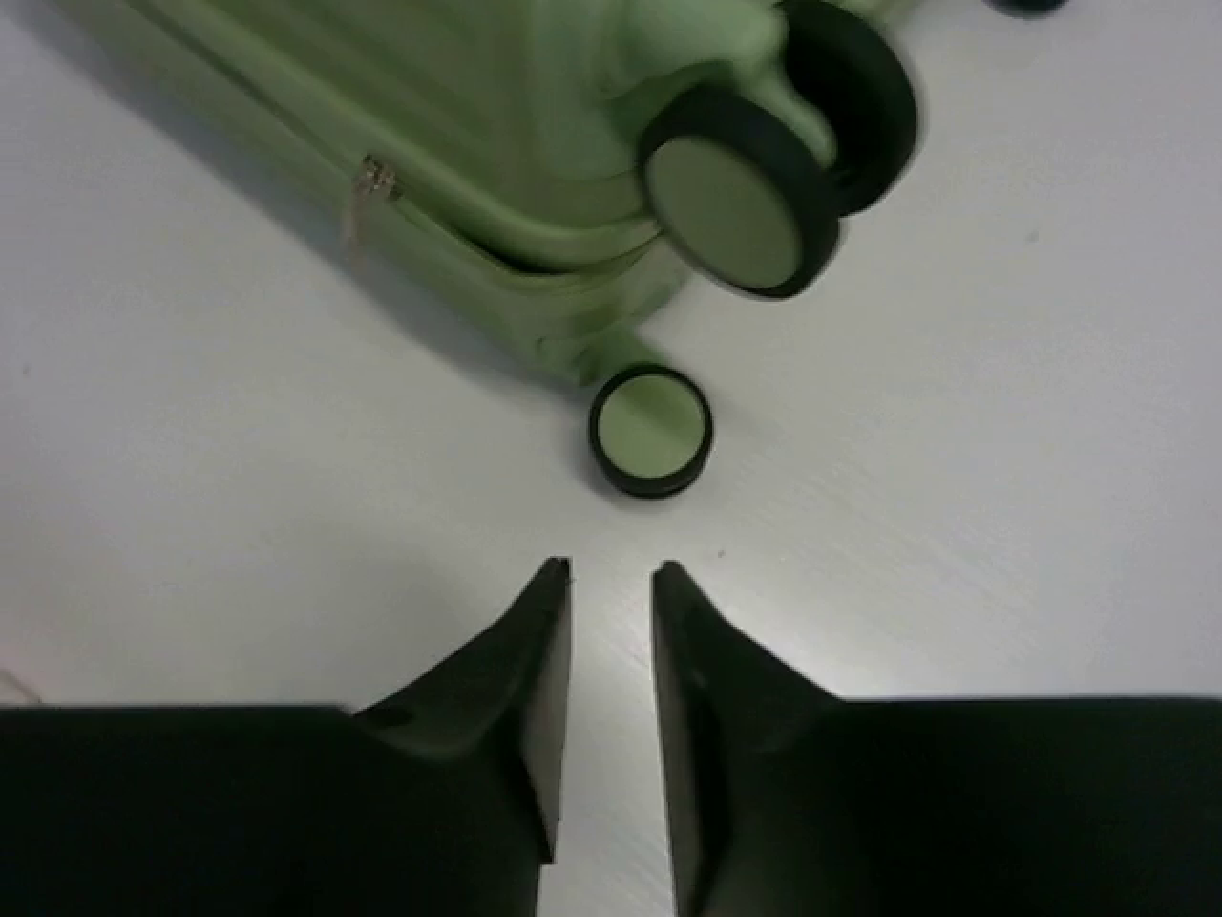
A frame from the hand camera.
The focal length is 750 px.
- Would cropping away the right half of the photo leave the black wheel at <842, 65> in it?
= no
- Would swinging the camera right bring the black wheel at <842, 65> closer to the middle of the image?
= yes
